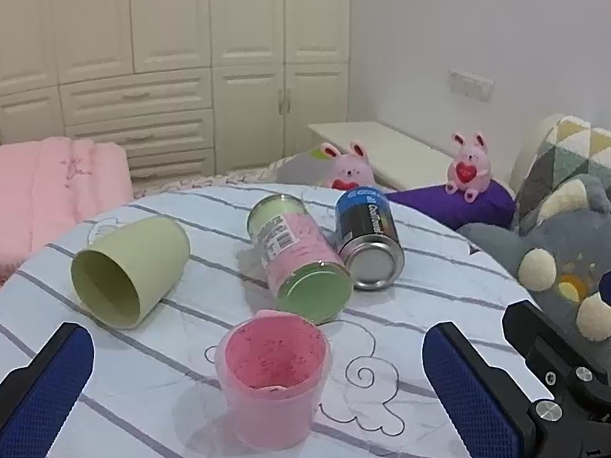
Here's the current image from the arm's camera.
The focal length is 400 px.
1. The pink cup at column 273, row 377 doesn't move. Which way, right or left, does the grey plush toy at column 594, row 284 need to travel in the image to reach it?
Left.
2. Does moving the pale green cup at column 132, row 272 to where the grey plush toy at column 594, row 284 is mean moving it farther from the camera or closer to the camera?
Farther.
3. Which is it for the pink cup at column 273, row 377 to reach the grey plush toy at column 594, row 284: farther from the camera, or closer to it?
Farther.
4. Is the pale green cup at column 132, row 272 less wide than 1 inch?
No.
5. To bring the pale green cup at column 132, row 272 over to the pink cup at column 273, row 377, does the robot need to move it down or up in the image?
Down.
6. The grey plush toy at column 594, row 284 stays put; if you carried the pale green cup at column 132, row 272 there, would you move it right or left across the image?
Right.
